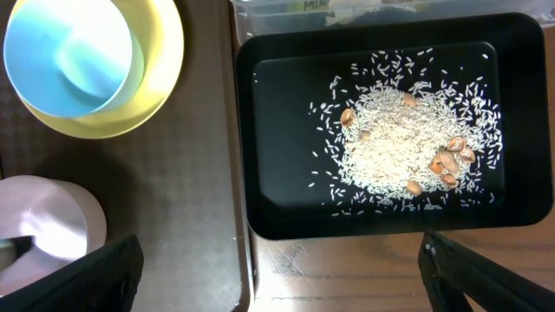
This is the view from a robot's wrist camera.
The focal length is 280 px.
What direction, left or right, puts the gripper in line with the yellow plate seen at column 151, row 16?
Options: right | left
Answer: left
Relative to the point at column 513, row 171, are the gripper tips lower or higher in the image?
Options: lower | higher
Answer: lower
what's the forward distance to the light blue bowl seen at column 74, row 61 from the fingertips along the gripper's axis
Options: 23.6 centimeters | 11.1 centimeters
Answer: 23.6 centimeters
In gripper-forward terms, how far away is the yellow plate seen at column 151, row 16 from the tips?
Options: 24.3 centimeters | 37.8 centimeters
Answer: 24.3 centimeters
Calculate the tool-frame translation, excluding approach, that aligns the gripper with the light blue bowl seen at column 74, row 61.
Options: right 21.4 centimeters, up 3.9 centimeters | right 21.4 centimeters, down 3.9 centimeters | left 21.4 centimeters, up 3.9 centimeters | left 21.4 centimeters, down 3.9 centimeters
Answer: left 21.4 centimeters, up 3.9 centimeters
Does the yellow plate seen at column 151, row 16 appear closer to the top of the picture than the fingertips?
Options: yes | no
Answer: yes
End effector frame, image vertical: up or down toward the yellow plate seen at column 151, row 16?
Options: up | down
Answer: up
